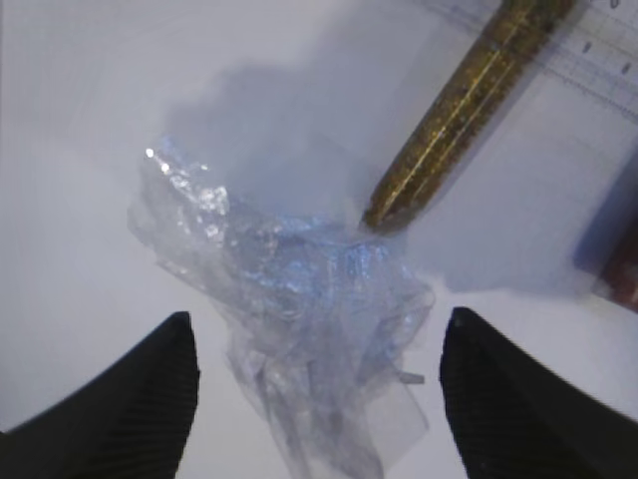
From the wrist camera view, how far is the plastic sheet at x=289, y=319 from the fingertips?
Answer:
4.1cm
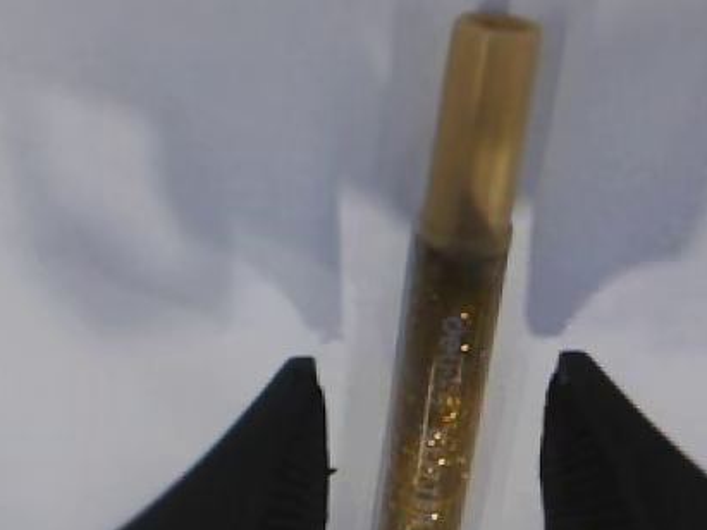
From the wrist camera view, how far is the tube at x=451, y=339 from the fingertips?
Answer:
0.7cm
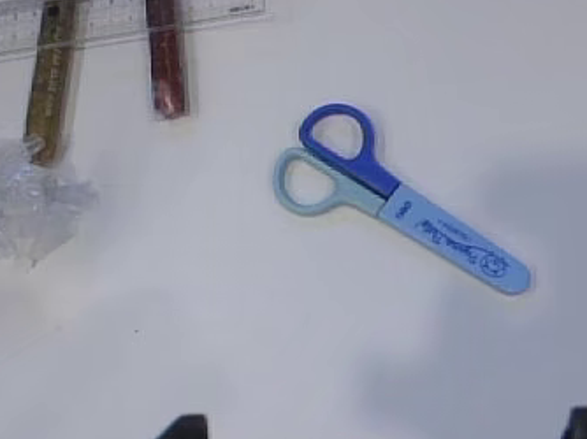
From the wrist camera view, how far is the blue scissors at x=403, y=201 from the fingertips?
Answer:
24.5cm
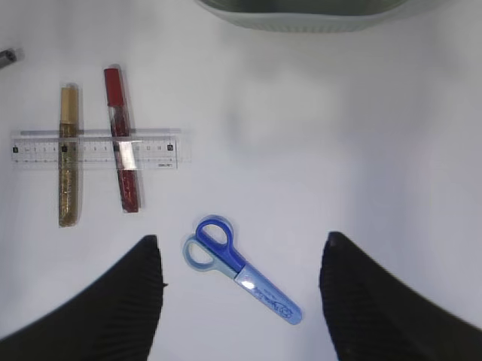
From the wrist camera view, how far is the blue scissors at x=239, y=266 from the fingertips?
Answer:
21.9cm
